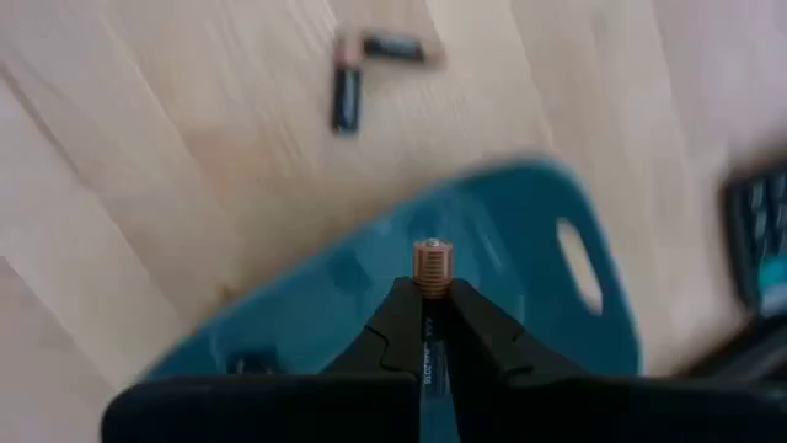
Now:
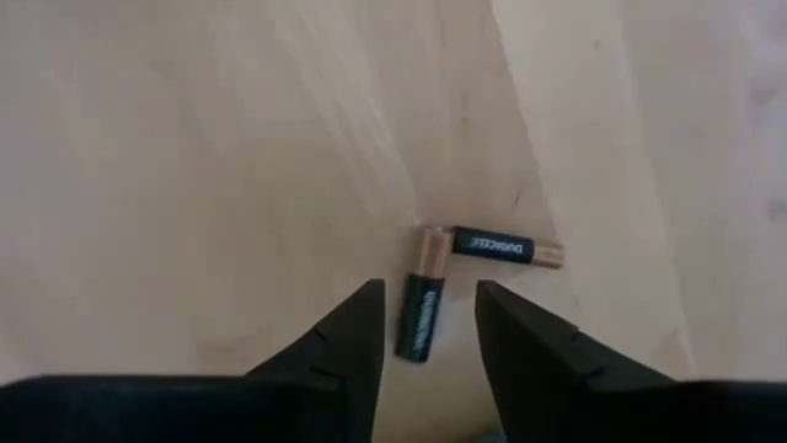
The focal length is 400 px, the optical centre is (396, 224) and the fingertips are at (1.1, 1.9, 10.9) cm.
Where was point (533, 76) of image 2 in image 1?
out of view
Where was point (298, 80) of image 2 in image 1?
out of view
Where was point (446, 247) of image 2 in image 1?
[359, 47]
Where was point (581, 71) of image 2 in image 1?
out of view
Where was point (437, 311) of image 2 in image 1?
[358, 98]
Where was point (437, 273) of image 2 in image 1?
[354, 65]
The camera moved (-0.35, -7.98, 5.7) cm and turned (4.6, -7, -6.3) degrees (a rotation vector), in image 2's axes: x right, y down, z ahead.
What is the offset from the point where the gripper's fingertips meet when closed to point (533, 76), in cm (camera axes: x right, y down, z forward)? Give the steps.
Same point in image 1: out of view, so can't triangulate
Depth by eye: about 14.6 cm
Right of the camera = (x - centre x) * depth / focal length = (533 - 396) * 14.6 / 400 = 5.0 cm
Down from the camera = (y - centre y) * depth / focal length = (76 - 224) * 14.6 / 400 = -5.4 cm
From the fingertips = (right, down, depth) - fingertips = (5.0, -5.4, 14.6) - (1.1, 1.9, 10.9) = (3.9, -7.3, 3.7) cm
If I closed now, would that point be between the fingertips? no
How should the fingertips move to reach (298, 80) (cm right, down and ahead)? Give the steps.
Same point in image 1: out of view, so can't triangulate
Depth by eye: about 13.6 cm
Right of the camera = (x - centre x) * depth / focal length = (298 - 396) * 13.6 / 400 = -3.3 cm
Down from the camera = (y - centre y) * depth / focal length = (80 - 224) * 13.6 / 400 = -4.9 cm
From the fingertips = (right, down, depth) - fingertips = (-3.3, -4.9, 13.6) - (1.1, 1.9, 10.9) = (-4.4, -6.8, 2.7) cm
If I closed now, would that point be between the fingertips? no
